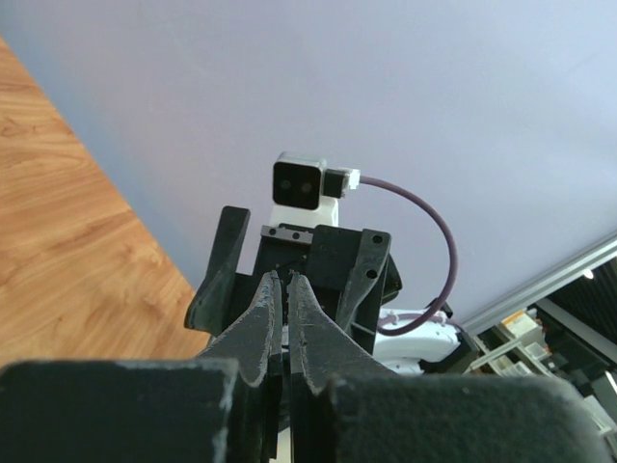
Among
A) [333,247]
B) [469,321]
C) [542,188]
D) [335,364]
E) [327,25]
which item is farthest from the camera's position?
[469,321]

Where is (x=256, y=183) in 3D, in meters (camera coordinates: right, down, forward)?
(-0.095, -0.088, 0.764)

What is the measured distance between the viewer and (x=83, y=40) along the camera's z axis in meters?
0.70

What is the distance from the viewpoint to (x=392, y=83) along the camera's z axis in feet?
2.39

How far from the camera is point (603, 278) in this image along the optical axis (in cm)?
369.8

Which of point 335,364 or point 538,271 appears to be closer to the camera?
point 335,364

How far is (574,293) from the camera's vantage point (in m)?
4.17

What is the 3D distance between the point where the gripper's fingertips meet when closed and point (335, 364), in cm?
7.5

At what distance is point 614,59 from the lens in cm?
71.6

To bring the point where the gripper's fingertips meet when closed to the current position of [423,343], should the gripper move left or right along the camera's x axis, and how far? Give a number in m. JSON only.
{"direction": "right", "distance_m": 0.155}

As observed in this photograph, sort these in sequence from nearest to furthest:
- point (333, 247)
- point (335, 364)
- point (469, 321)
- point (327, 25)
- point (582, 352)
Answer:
point (335, 364), point (333, 247), point (327, 25), point (469, 321), point (582, 352)

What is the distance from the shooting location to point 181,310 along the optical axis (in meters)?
0.69

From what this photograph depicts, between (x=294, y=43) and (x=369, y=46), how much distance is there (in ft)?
0.42

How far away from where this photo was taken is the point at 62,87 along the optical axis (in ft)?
2.36

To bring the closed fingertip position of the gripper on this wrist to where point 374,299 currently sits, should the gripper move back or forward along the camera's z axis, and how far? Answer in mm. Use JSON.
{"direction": "forward", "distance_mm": 159}

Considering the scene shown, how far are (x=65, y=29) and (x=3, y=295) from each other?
21.04 inches

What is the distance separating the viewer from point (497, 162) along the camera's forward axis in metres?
0.76

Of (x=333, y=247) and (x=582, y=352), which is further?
(x=582, y=352)

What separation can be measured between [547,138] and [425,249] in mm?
285

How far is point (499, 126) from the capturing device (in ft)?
2.44

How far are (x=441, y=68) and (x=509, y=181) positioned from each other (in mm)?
238

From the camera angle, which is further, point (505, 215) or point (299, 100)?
point (505, 215)

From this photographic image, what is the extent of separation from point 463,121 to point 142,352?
63.7 cm

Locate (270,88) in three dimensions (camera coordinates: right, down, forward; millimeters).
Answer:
(-67, -250, 728)

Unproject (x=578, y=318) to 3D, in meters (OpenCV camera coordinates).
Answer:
(2.692, 0.870, 4.226)

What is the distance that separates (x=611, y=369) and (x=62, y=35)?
4.72 meters

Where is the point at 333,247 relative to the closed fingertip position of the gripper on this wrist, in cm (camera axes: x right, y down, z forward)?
(2.7, -0.6, 18.0)
